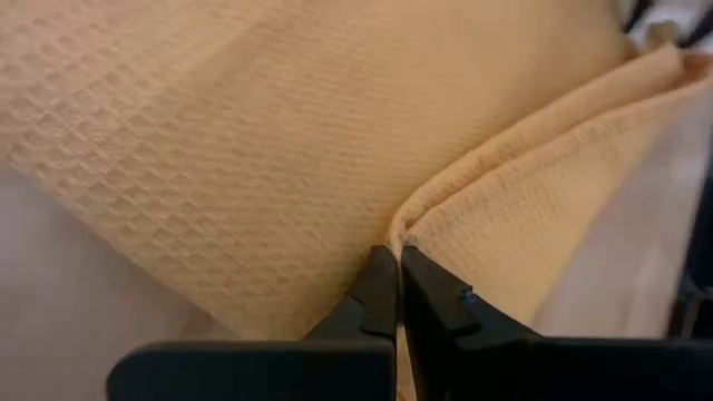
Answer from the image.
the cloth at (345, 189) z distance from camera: 0.109 m
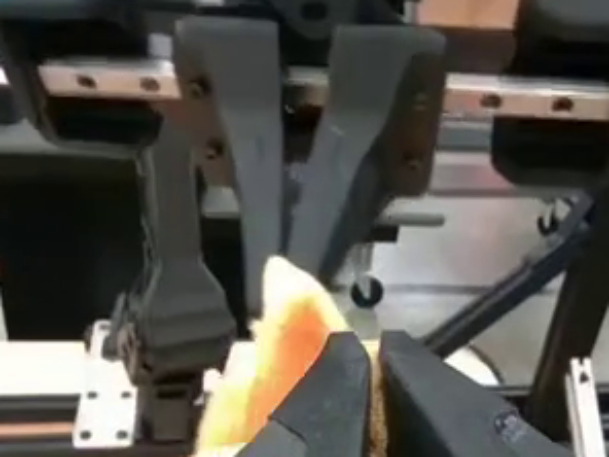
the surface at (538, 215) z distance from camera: 3.427 m
